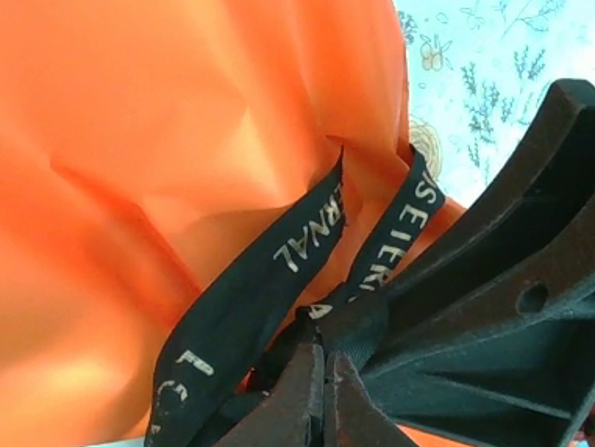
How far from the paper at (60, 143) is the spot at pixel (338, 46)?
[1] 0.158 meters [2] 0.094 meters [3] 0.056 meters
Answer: 2
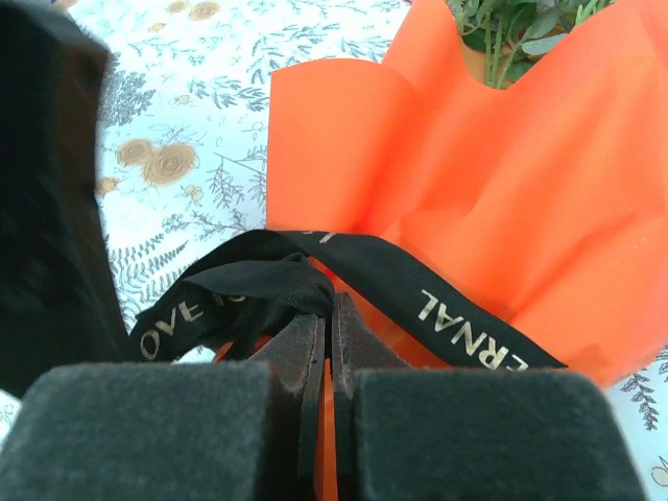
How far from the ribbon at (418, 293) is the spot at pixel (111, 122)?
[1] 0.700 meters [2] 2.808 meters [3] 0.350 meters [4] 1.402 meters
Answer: 3
